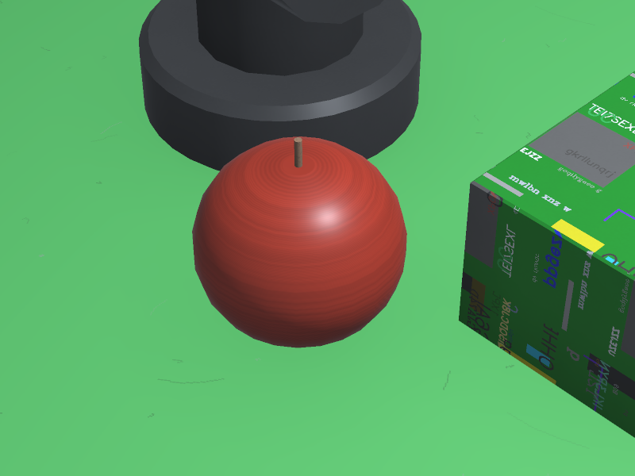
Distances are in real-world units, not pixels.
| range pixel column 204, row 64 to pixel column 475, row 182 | 142mm |
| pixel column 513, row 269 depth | 474mm |
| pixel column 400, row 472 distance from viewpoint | 461mm |
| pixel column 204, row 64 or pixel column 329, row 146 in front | Pixel column 329, row 146 |
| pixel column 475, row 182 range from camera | 469mm |
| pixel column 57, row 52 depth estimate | 633mm |
